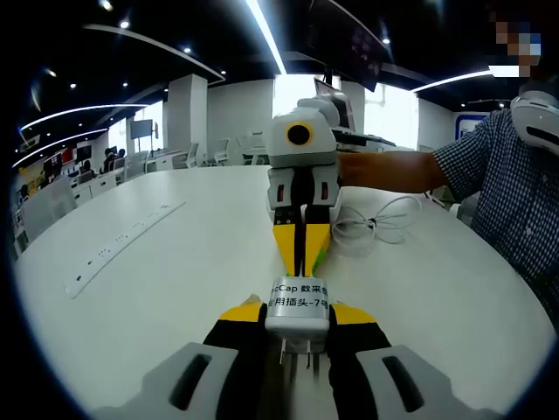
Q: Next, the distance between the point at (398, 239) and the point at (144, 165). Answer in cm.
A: ~294.6 cm
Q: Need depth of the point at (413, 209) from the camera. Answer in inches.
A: ~12.9 in
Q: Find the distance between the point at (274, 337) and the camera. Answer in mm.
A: ~83 mm
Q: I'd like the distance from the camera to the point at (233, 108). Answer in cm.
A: ~400.5 cm
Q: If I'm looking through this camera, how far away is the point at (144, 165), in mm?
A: ~1958 mm
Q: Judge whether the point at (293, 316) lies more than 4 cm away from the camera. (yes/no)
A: Yes
